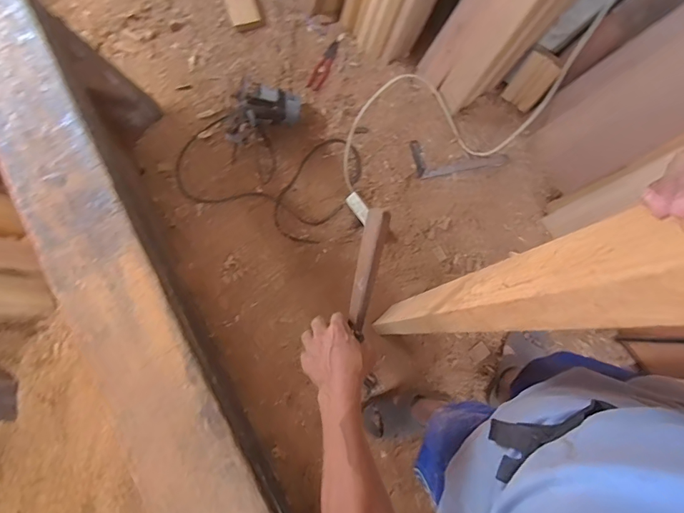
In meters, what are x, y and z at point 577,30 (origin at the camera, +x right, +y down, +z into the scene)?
(0.697, -0.671, 1.244)

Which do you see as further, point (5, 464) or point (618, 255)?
point (5, 464)

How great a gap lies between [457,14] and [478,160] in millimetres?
436

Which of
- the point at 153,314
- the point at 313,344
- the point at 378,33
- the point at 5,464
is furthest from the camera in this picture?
the point at 378,33

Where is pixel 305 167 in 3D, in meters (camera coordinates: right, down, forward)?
(-0.120, -0.295, 1.408)

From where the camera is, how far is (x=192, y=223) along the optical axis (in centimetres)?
135.9

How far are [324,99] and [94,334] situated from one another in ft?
3.35

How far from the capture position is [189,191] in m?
1.39

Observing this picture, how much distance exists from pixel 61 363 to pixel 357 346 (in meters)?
0.88

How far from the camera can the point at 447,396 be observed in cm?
126.5

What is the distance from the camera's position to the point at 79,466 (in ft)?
3.14

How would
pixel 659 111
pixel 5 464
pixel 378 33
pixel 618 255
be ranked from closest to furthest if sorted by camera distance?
pixel 618 255 < pixel 5 464 < pixel 659 111 < pixel 378 33

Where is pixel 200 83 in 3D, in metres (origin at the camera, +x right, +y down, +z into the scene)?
(-0.484, -0.592, 1.454)

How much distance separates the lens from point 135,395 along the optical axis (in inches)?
28.15

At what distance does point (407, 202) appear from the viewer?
135.8 cm

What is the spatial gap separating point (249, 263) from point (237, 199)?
218mm

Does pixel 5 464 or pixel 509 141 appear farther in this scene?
pixel 509 141

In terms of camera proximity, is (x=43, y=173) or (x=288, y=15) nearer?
(x=43, y=173)

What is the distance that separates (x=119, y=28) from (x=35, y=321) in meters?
1.00

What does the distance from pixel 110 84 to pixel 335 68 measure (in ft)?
2.23

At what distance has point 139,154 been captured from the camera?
137.1cm

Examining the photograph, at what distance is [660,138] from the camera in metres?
1.13

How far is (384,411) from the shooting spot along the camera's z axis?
1282 mm
